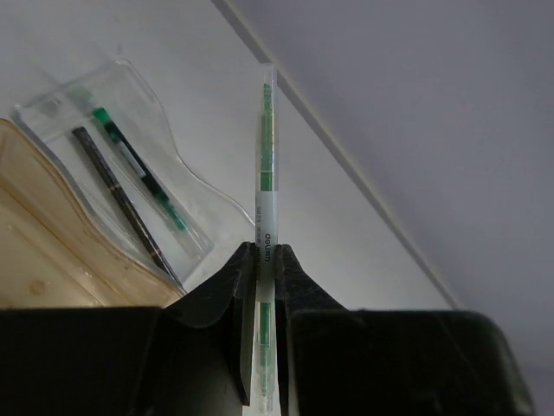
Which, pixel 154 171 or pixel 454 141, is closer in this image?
pixel 154 171

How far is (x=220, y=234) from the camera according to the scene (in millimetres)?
311

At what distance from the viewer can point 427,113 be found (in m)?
0.395

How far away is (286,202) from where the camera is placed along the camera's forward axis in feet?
1.240

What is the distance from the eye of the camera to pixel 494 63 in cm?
33.0

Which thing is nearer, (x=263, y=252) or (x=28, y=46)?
(x=263, y=252)

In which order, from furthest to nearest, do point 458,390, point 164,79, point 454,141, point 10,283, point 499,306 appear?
1. point 499,306
2. point 454,141
3. point 164,79
4. point 10,283
5. point 458,390

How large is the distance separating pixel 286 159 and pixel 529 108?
260 mm

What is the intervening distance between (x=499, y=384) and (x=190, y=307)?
6.3 cm

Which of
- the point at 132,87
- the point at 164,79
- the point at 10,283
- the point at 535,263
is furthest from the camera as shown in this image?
the point at 535,263

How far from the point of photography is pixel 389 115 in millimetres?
415

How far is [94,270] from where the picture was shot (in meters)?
0.232

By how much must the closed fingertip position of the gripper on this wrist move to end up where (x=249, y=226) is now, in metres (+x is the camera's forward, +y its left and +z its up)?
(0.186, 0.023, 0.003)

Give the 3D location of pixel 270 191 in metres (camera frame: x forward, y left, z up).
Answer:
(0.138, 0.004, 0.009)

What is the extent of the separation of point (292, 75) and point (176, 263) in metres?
0.275

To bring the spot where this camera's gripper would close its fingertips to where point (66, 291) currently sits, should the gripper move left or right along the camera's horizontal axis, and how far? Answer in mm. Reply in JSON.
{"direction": "left", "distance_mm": 133}

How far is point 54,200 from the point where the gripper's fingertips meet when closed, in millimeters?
157

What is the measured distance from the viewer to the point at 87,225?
224mm

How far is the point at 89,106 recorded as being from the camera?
25.2cm

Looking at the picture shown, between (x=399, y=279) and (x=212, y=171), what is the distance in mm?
341

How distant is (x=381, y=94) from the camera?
398 mm

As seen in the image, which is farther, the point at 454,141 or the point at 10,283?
the point at 454,141

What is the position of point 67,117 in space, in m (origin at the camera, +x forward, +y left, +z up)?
(0.240, 0.152, 0.068)

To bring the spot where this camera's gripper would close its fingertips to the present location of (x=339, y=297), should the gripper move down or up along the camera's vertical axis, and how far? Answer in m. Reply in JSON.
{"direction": "down", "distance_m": 0.086}

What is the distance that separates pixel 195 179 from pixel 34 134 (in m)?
0.121

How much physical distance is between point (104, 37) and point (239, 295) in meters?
0.278

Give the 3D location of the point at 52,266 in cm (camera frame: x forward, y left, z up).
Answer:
(21.6, 14.6, -3.4)
